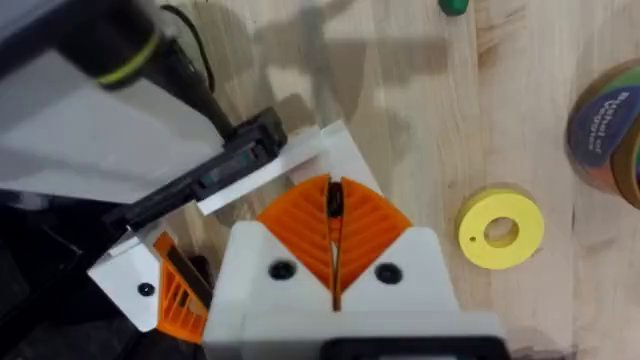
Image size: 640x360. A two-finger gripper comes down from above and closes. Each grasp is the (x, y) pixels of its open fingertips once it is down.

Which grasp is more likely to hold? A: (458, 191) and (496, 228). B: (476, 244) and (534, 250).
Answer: A

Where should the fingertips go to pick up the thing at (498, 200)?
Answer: [[456, 258], [494, 228]]

